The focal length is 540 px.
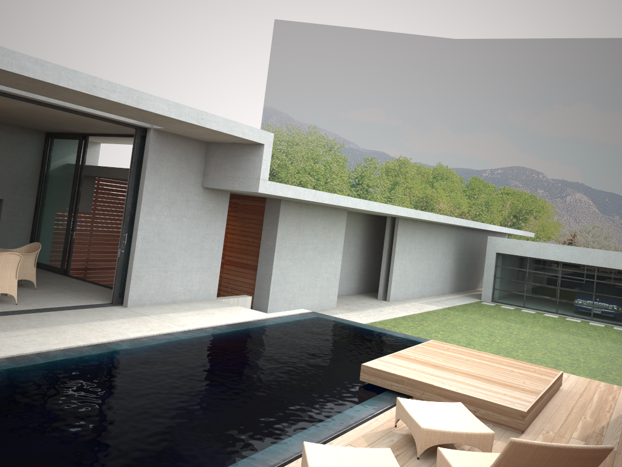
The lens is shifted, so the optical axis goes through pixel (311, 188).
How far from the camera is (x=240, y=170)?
34.1 feet

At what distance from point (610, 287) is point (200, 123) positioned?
60.4ft

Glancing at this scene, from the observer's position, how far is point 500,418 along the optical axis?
5866 millimetres

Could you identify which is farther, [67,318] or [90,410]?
[67,318]

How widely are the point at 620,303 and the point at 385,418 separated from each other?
18.3 meters

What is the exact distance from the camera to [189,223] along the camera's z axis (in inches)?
423

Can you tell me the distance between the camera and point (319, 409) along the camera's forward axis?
576 cm

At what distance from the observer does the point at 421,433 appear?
15.7 ft

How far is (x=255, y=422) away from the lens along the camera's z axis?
5.21 m

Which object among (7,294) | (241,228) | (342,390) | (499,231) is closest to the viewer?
(342,390)

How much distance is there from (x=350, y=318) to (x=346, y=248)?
4654mm

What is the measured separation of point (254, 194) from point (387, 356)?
586 centimetres

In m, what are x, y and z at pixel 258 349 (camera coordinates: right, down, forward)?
(-0.77, 2.37, 7.91)

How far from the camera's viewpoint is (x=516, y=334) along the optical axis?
15588mm

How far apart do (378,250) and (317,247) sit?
6926mm

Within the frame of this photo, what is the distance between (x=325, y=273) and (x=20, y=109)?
8.82 m

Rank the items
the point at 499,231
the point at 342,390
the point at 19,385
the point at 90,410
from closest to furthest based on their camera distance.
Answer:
the point at 90,410 → the point at 19,385 → the point at 342,390 → the point at 499,231

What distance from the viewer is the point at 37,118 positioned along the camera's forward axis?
1055 centimetres

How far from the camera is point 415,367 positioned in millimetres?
7007

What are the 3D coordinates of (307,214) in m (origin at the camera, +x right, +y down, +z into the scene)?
(-0.09, 0.70, 14.20)

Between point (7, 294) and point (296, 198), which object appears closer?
point (7, 294)

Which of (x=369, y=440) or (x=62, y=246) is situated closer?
(x=369, y=440)

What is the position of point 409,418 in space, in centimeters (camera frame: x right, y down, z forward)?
(93, 219, 511)
